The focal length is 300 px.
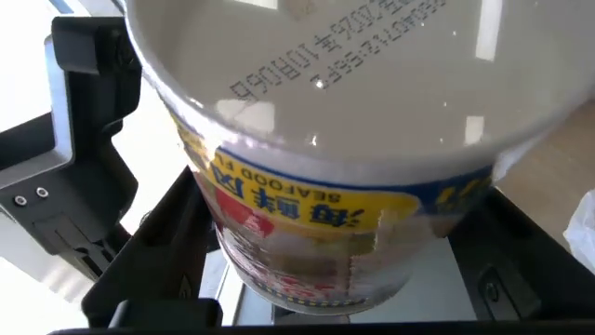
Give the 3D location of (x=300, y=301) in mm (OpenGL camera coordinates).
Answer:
(2, -44, -99)

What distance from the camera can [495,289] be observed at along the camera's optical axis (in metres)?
0.08

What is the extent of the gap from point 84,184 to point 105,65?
0.323ft

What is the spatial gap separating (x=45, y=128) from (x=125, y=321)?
0.676ft

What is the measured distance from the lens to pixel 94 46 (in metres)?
0.16

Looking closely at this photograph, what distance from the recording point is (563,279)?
0.222 feet

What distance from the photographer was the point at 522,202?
56.5 centimetres

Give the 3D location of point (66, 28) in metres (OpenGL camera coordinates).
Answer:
(-0.120, 0.073, -0.158)

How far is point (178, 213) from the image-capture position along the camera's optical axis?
95mm

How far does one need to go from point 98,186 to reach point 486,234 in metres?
0.24

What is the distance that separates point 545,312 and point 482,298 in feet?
0.07

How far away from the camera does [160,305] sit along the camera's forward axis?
0.07 m

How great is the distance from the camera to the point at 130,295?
69mm

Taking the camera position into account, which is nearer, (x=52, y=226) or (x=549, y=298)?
(x=549, y=298)

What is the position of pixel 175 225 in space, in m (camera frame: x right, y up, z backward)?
(-0.036, -0.018, -0.091)

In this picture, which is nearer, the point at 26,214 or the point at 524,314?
the point at 524,314

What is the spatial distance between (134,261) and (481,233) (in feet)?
0.31

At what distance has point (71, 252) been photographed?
0.25m

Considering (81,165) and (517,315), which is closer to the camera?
(517,315)

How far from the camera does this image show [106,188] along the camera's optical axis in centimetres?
23.0
